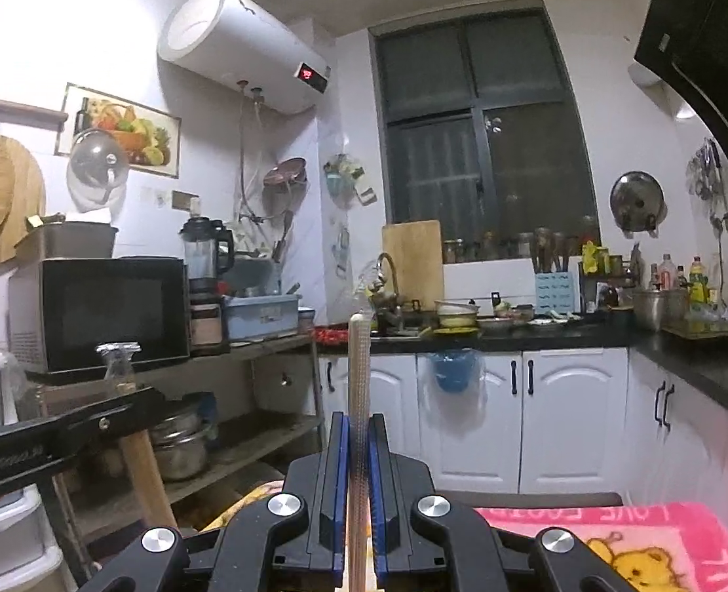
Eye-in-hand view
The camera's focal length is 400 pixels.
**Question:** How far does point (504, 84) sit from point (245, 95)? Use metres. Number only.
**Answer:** 1.45

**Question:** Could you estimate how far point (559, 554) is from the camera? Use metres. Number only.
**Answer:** 0.06

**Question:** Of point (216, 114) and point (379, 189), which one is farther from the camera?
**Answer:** point (379, 189)

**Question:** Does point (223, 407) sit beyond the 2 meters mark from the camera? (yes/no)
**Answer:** No.

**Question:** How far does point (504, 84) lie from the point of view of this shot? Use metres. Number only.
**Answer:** 2.03

